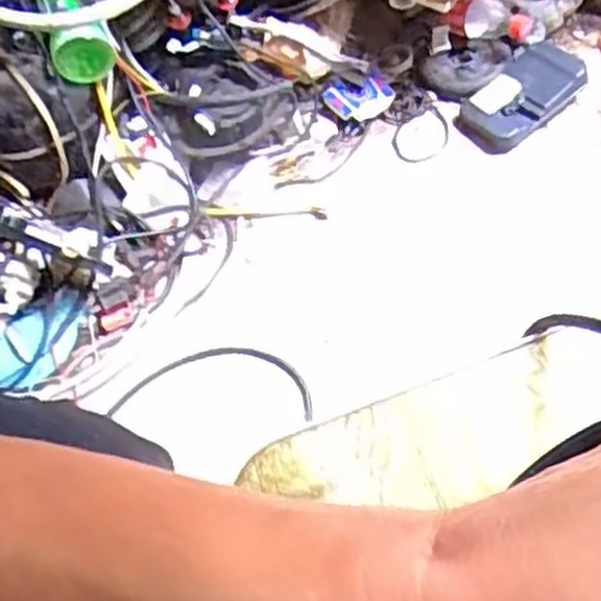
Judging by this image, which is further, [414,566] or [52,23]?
[52,23]

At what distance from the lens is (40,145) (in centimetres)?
99.5

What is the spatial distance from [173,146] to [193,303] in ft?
0.685

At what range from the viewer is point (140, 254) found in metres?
1.032

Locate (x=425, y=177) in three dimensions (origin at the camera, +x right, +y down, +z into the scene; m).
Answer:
(0.167, -0.165, 1.080)

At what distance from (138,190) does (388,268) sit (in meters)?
0.335

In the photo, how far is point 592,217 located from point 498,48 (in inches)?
12.29

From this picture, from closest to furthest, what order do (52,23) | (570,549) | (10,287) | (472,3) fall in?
(570,549) < (52,23) < (10,287) < (472,3)

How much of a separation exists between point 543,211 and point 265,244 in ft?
1.193

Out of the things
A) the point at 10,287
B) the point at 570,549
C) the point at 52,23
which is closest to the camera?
the point at 570,549

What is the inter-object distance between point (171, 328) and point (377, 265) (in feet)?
0.887

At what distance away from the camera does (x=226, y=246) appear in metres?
1.047

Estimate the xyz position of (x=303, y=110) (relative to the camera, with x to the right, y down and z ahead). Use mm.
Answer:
(4, -255, 1090)

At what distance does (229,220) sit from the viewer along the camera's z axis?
1066 millimetres

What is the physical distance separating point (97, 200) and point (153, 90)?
16.5cm

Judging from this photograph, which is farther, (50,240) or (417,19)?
(417,19)

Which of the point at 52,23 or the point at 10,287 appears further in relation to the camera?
the point at 10,287

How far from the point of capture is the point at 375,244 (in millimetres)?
1065

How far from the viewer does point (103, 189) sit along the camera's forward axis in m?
1.033

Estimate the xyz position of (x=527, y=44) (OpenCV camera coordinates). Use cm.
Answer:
(32.8, -37.2, 114.0)

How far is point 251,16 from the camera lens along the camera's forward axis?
109.7 cm

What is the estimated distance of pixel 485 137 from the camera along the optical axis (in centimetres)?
106.1

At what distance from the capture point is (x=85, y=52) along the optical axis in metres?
0.937
